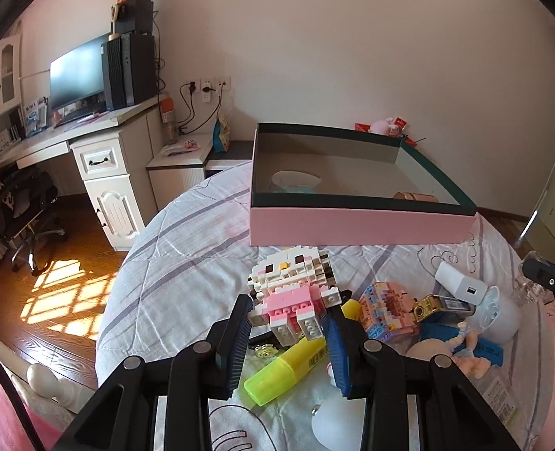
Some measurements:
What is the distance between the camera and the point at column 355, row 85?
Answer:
Roughly 114.9 cm.
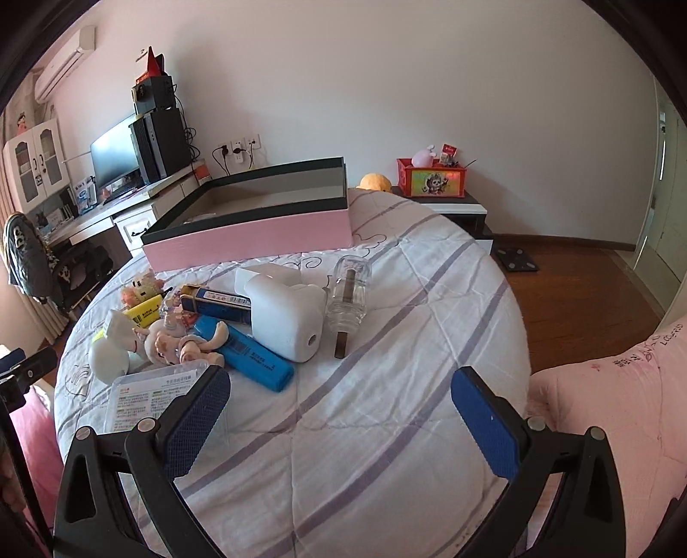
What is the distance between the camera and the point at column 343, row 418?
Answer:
Roughly 14.3 cm.
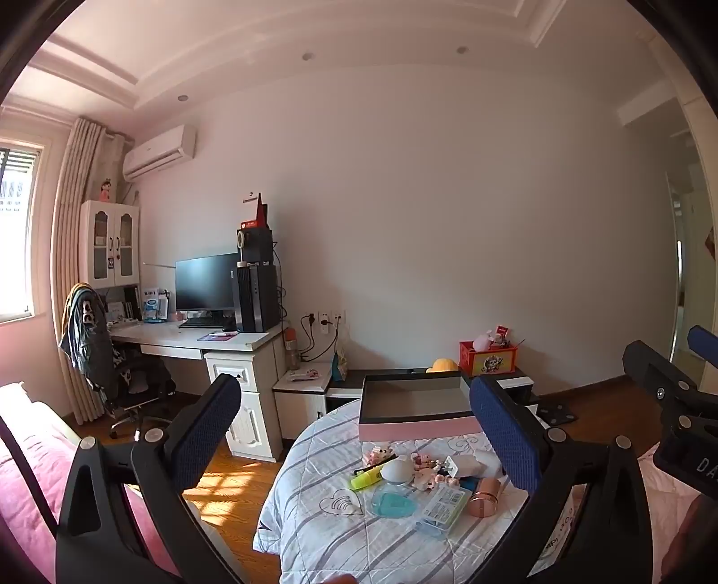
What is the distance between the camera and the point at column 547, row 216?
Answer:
Roughly 153.3 cm.
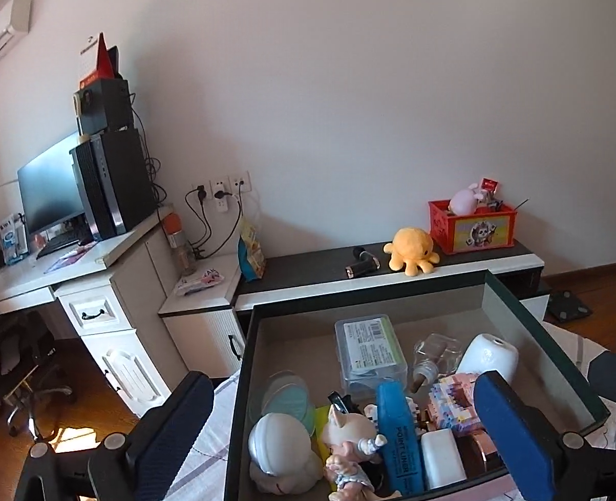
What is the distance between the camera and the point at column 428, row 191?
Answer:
Roughly 126.4 cm.
